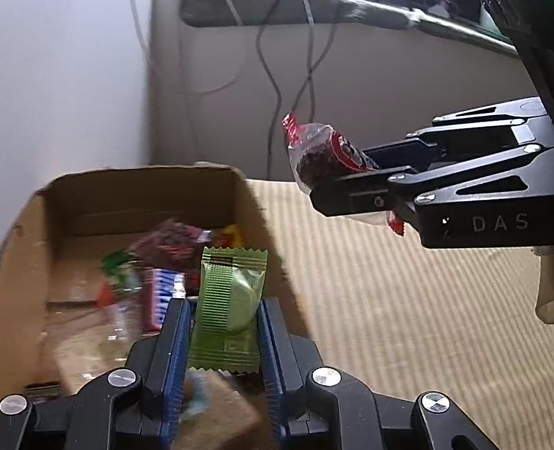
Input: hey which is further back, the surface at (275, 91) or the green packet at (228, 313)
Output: The surface at (275, 91) is further away.
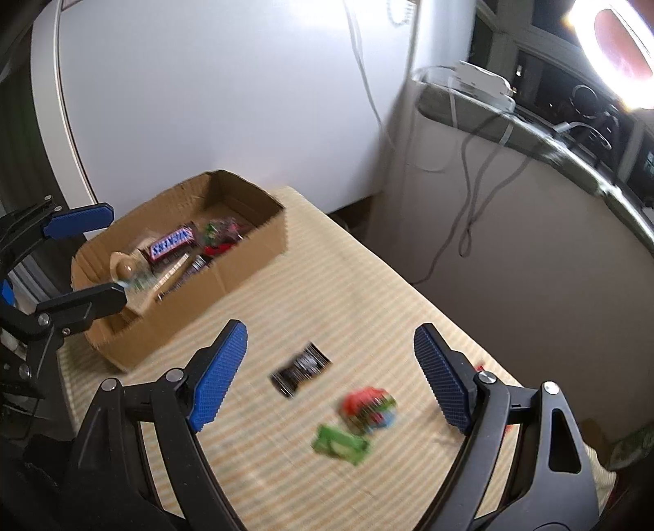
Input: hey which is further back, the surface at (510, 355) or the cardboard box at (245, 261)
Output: The surface at (510, 355) is further away.
